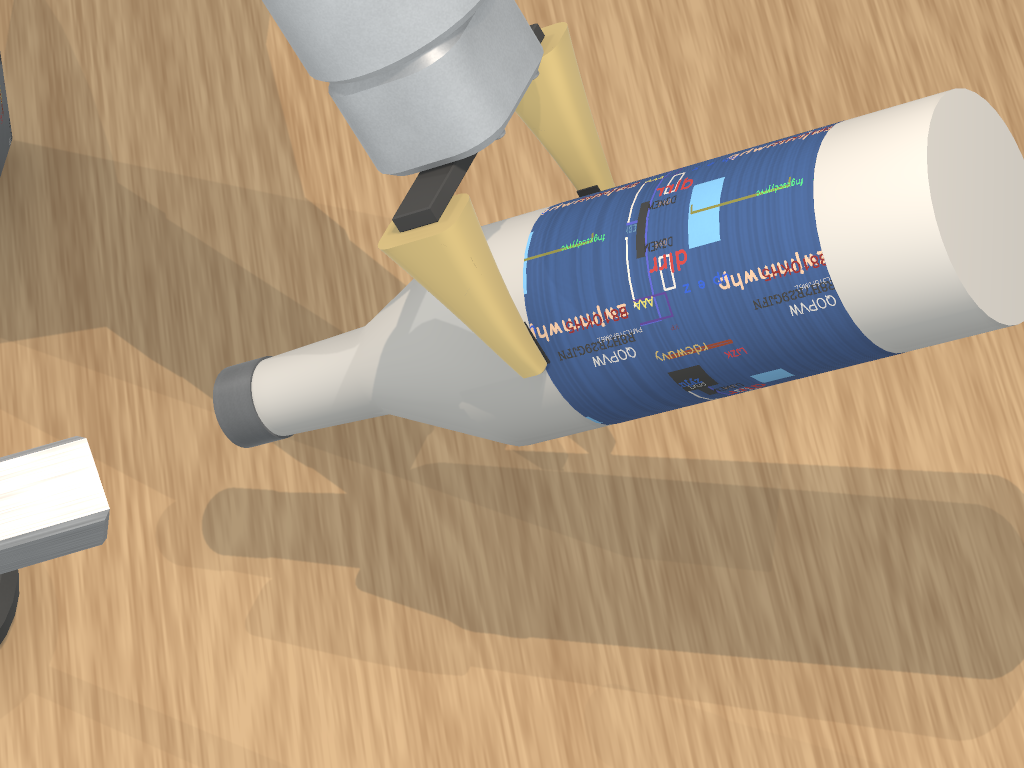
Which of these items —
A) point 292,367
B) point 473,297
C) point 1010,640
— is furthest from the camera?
point 1010,640

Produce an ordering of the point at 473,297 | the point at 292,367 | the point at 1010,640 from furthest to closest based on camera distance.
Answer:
the point at 1010,640 → the point at 292,367 → the point at 473,297

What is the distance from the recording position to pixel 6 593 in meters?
1.299

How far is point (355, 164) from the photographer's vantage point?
1.468 meters

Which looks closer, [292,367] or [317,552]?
[292,367]

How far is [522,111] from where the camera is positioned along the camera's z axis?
3.877 ft

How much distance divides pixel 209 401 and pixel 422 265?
11.56 inches

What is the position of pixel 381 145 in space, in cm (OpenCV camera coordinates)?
(-4.1, -7.6, 111.8)

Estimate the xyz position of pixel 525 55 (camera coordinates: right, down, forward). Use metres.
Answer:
(0.004, -0.105, 1.130)

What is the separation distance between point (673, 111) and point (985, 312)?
430 millimetres

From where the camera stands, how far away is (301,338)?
1404 mm

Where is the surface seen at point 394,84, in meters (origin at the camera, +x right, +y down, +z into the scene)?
(-0.037, -0.094, 1.100)

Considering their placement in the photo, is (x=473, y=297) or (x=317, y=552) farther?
(x=317, y=552)

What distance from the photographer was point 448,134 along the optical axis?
1.106m

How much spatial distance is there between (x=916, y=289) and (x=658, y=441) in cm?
30.6

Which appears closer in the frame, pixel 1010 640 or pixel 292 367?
pixel 292 367

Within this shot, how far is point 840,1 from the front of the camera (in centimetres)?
153.6

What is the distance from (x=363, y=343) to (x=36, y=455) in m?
0.278

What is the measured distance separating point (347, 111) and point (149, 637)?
27.5 cm

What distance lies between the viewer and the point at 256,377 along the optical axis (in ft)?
4.061

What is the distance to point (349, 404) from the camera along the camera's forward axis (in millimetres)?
1217

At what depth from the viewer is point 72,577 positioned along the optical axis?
132.4cm
